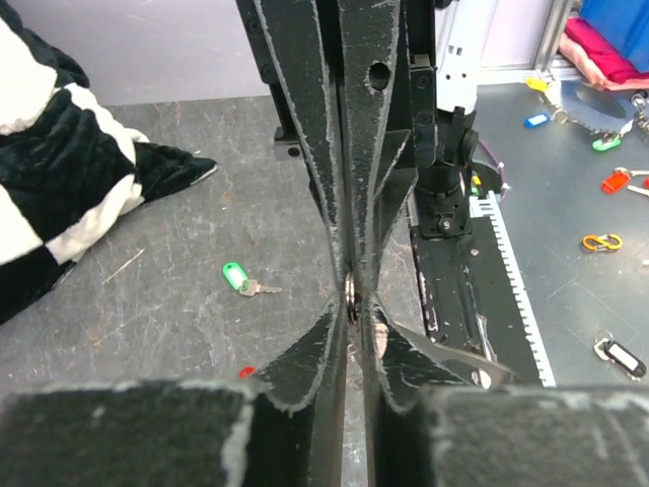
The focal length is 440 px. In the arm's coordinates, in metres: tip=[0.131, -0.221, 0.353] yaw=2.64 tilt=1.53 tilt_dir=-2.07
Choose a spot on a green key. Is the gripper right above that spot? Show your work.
Green key: pixel (233, 273)
Spot straight below the gripper: (384, 478)
Error right in the image ~ -0.185 m
Error up in the image ~ 0.240 m
Image right, in the arm's axes = (cos(yaw), sin(yaw)) = (cos(2.64), sin(2.64)) = (-0.877, 0.481)
Image up, in the arm's axes = (-sin(yaw), cos(yaw)) = (-0.481, -0.877)
Move = error right * image right + error up * image up = -0.185 * (-0.877, 0.481) + 0.240 * (-0.481, -0.877) = (0.047, -0.299) m
New position = tip + move = (0.131, -0.221) + (0.047, -0.299) = (0.178, -0.520) m
Distance to move = sqrt(0.047**2 + (-0.299)**2) = 0.303 m
Lined up (within 0.02 m)? 0.303 >= 0.02, so no
